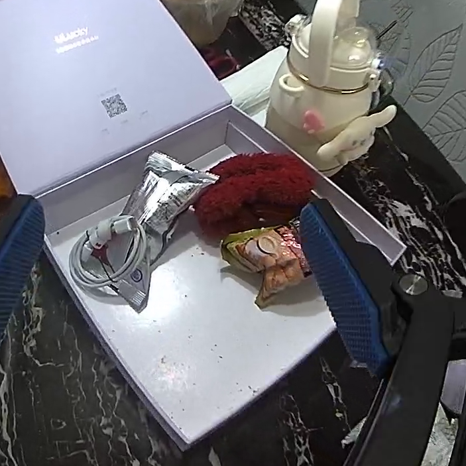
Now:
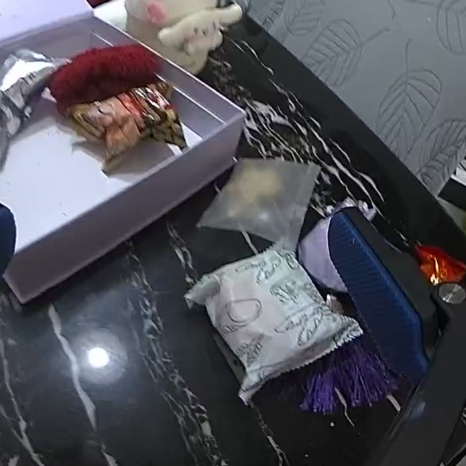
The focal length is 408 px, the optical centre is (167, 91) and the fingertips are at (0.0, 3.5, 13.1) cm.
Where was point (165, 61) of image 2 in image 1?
[319, 177]
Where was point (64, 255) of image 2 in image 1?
[234, 413]
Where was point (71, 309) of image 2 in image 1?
[231, 452]
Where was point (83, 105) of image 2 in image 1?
[236, 235]
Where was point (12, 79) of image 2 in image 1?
[155, 204]
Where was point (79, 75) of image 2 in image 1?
[233, 203]
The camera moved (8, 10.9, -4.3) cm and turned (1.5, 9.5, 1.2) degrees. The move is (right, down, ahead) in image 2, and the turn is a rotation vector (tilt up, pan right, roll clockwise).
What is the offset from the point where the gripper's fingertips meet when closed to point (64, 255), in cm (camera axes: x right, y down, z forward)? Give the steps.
Match in image 1: (234, 413)
Lens distortion: too large to triangulate
Estimated depth ≈ 24.3 cm
Right of the camera ≈ -6.7 cm
Down from the camera ≈ 10.6 cm
From the fingertips = (right, down, depth) - fingertips = (-6.7, 10.6, 24.3) - (0.0, 3.5, 13.1) = (-6.7, 7.1, 11.2) cm
If I closed now, would that point be between the fingertips? no
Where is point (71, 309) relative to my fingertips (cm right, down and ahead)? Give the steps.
Match in image 1: (231, 452)
Lens distortion: too large to triangulate
Estimated depth ≈ 23.7 cm
Right of the camera ≈ -6.4 cm
Down from the camera ≈ 14.4 cm
From the fingertips = (right, down, depth) - fingertips = (-6.4, 14.4, 23.7) - (0.0, 3.5, 13.1) = (-6.4, 10.9, 10.6) cm
If I closed now, would that point be between the fingertips? no
